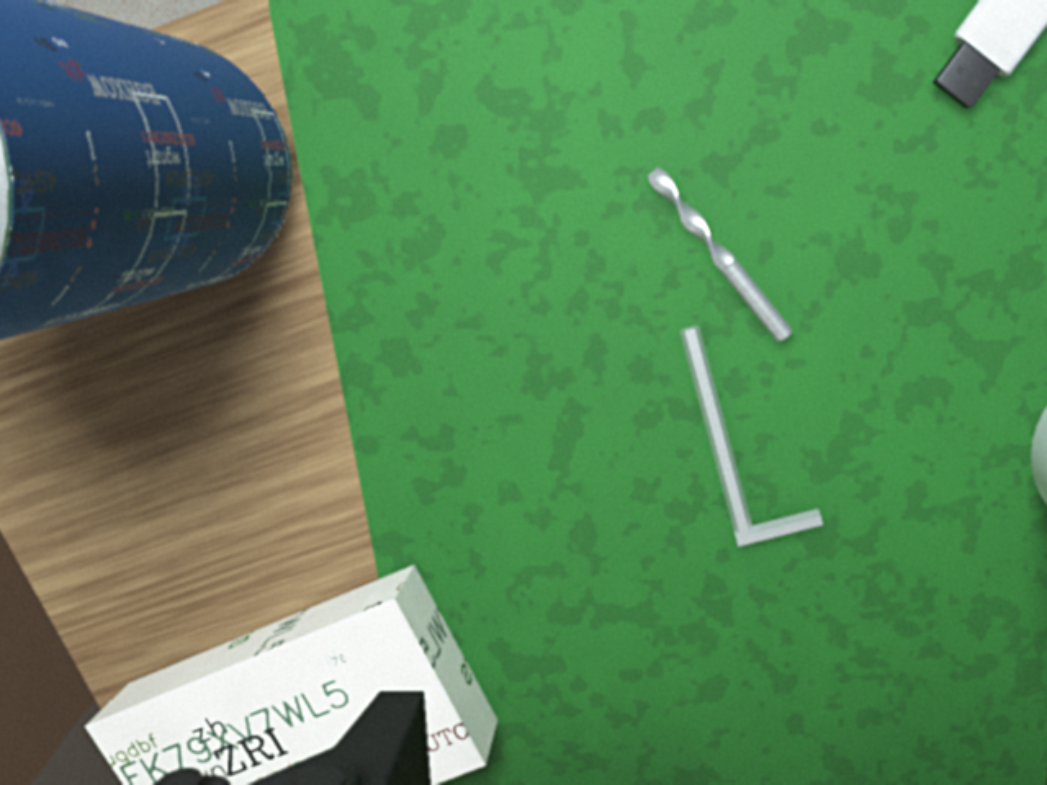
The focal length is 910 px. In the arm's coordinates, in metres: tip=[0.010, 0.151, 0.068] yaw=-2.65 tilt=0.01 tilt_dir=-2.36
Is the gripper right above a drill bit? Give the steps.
Drill bit: pixel (723, 259)
Where the gripper would land: (686, 433)
Error right in the picture ≈ 0.010 m
Error up in the picture ≈ 0.053 m
Picture right, in the arm's axes = (cos(yaw), sin(yaw)) = (cos(-2.65), sin(-2.65)) = (-0.882, -0.472)
Picture up, in the arm's axes = (-sin(yaw), cos(yaw)) = (0.472, -0.882)
Move = error right × picture right + error up × picture up = 0.010 × (-0.882, -0.472) + 0.053 × (0.472, -0.882) = (0.016, -0.051) m
Target = tip + move = (0.010, 0.151) + (0.016, -0.051) = (0.026, 0.100) m
Distance to move = √(0.016² + (-0.051)²) = 0.053 m
Lined up (within 0.02 m)? 0.053 ≥ 0.02, so no
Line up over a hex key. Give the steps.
Hex key: pixel (727, 457)
Where the gripper would land: (686, 433)
Error right in the picture ≈ 0.012 m
Error up in the picture ≈ -0.005 m
Picture right, in the arm's axes = (cos(yaw), sin(yaw)) = (cos(-2.65), sin(-2.65)) = (-0.882, -0.472)
Picture up, in the arm's axes = (-sin(yaw), cos(yaw)) = (0.472, -0.882)
Move = error right × picture right + error up × picture up = 0.012 × (-0.882, -0.472) + (-0.005) × (0.472, -0.882) = (-0.013, -0.001) m
Target = tip + move = (0.010, 0.151) + (-0.013, -0.001) = (-0.003, 0.150) m
Distance to move = √((-0.013)² + (-0.001)²) = 0.013 m
Lined up before moving (within 0.02 m)? 0.013 < 0.02, so yes
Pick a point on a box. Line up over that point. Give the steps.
Box: pixel (301, 692)
Where the gripper would land: (686, 433)
Error right in the picture ≈ -0.112 m
Error up in the picture ≈ -0.069 m
Picture right, in the arm's axes = (cos(yaw), sin(yaw)) = (cos(-2.65), sin(-2.65)) = (-0.882, -0.472)
Picture up, in the arm's axes = (-sin(yaw), cos(yaw)) = (0.472, -0.882)
Move = error right × picture right + error up × picture up = -0.112 × (-0.882, -0.472) + (-0.069) × (0.472, -0.882) = (0.066, 0.114) m
Target = tip + move = (0.010, 0.151) + (0.066, 0.114) = (0.076, 0.265) m
Distance to move = √(0.066² + 0.114²) = 0.132 m
Lined up before moving (within 0.02 m)? 0.132 ≥ 0.02, so no
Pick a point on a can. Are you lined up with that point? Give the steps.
Can: pixel (98, 167)
Where the gripper would land: (686, 433)
Error right in the picture ≈ -0.108 m
Error up in the picture ≈ 0.077 m
Picture right, in the arm's axes = (cos(yaw), sin(yaw)) = (cos(-2.65), sin(-2.65)) = (-0.882, -0.472)
Picture up, in the arm's axes = (-sin(yaw), cos(yaw)) = (0.472, -0.882)
Move = error right × picture right + error up × picture up = -0.108 × (-0.882, -0.472) + 0.077 × (0.472, -0.882) = (0.132, -0.017) m
Target = tip + move = (0.010, 0.151) + (0.132, -0.017) = (0.142, 0.134) m
Distance to move = √(0.132² + (-0.017)²) = 0.133 m
Lined up (within 0.02 m)? 0.133 ≥ 0.02, so no
